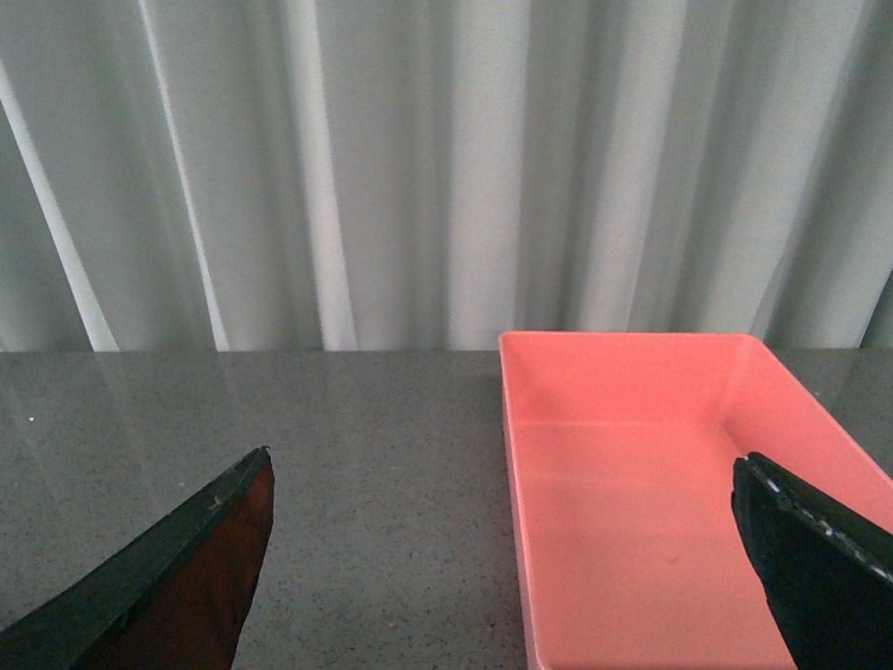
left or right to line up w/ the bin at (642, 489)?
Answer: right
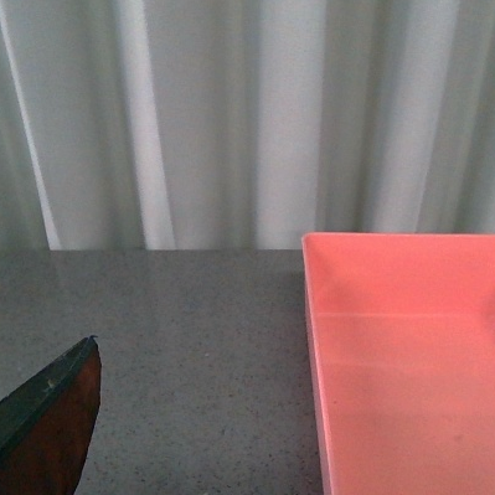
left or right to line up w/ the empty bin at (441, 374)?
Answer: right
